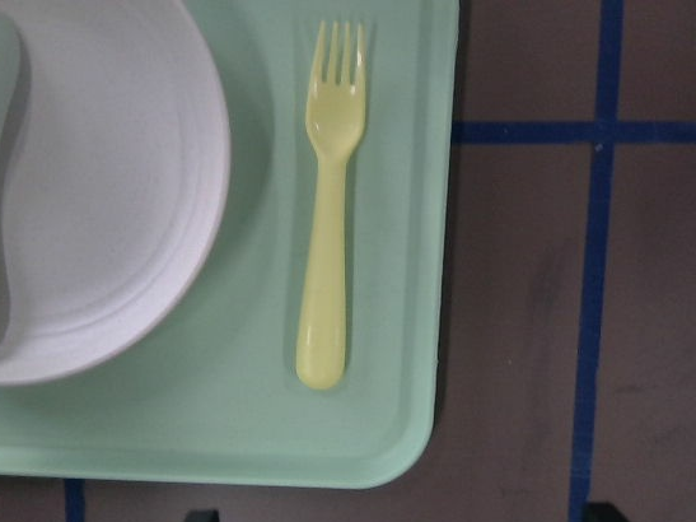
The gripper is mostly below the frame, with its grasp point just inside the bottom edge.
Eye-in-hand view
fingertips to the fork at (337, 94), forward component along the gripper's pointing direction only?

10.8 cm

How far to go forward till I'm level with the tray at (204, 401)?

11.5 cm

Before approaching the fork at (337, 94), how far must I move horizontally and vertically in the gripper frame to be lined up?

left by 1.9 cm, up by 13.9 cm

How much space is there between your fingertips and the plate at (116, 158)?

19.3 cm

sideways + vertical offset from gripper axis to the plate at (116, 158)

left by 11.5 cm, up by 11.2 cm

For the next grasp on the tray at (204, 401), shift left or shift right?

left

